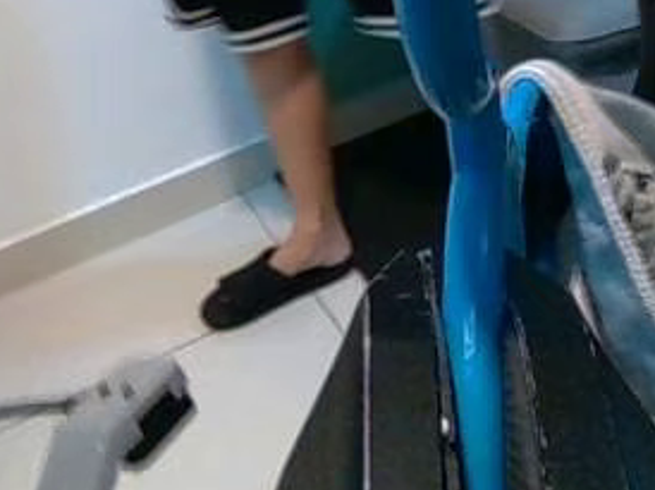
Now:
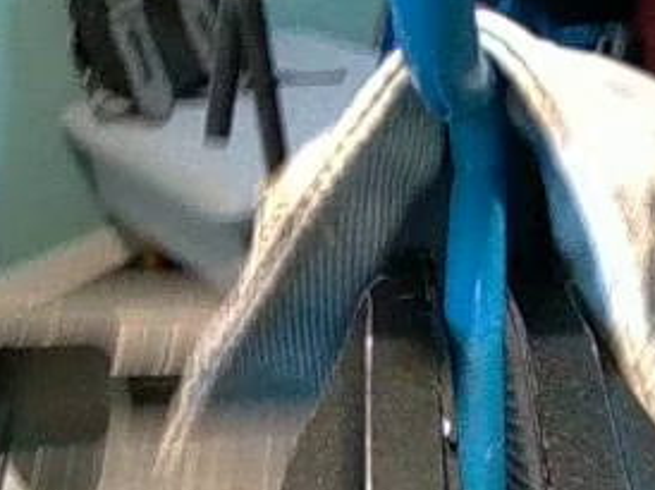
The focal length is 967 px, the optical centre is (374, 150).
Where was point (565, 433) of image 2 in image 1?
on the gripper
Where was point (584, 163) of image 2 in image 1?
moved
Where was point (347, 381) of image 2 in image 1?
on the gripper
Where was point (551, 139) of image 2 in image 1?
moved
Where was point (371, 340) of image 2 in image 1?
on the gripper
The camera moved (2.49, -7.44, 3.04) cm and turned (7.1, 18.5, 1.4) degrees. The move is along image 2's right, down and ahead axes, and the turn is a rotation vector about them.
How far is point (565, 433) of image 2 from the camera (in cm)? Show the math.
Same point in image 1: it moves with the camera, so can't triangulate
Estimated depth ≈ 7.5 cm
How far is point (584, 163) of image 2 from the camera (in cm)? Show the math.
Same point in image 1: it moved, so can't triangulate
Estimated depth ≈ 9.1 cm
